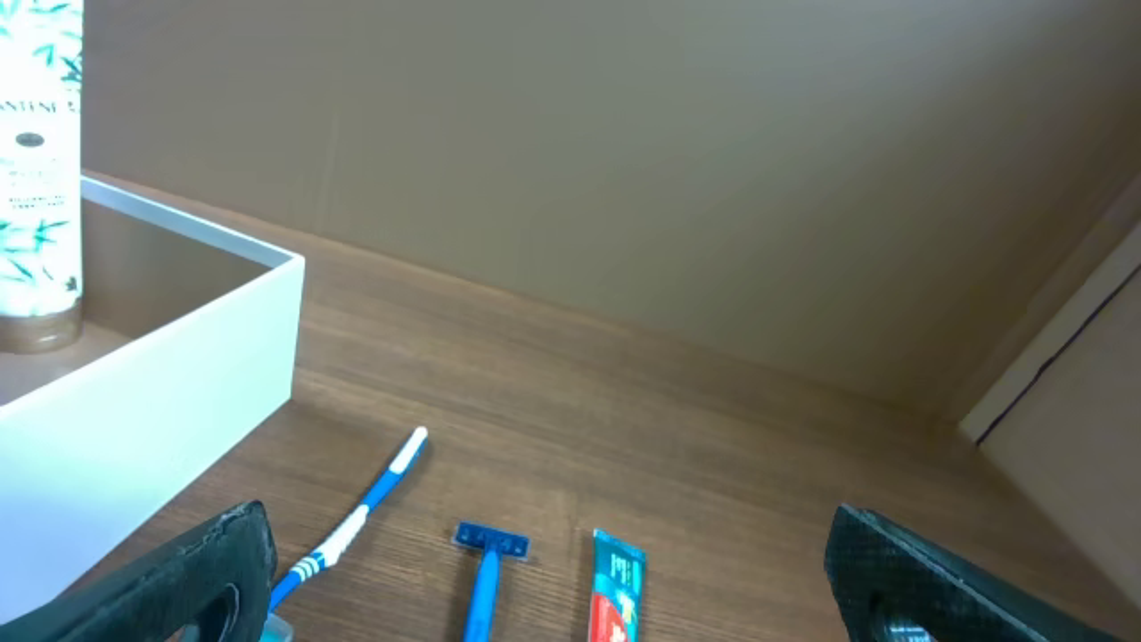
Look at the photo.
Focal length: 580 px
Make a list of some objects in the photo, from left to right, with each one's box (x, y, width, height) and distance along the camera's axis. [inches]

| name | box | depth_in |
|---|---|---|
| white box | [0, 178, 305, 444] | 10.0 |
| white shampoo bottle | [0, 0, 84, 353] | 12.7 |
| blue and white toothbrush | [269, 426, 159, 187] | 10.8 |
| blue razor | [453, 523, 76, 119] | 12.1 |
| toothpaste tube | [588, 530, 57, 112] | 12.6 |

